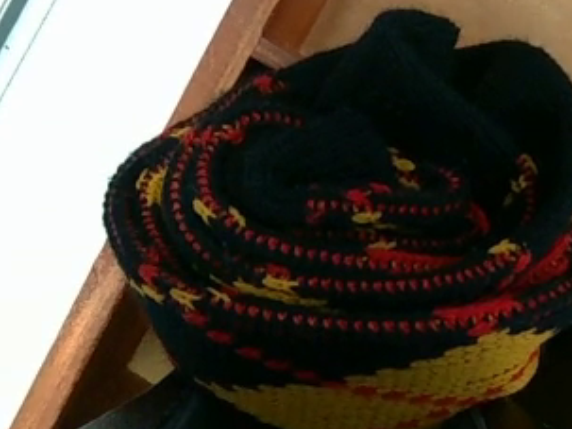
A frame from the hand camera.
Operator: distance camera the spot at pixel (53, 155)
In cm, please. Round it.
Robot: 19 centimetres
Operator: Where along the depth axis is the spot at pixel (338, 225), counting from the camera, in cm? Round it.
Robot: 9 centimetres
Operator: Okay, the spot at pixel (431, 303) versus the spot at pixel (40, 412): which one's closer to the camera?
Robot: The spot at pixel (431, 303)
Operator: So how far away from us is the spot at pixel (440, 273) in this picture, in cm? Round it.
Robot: 8 centimetres
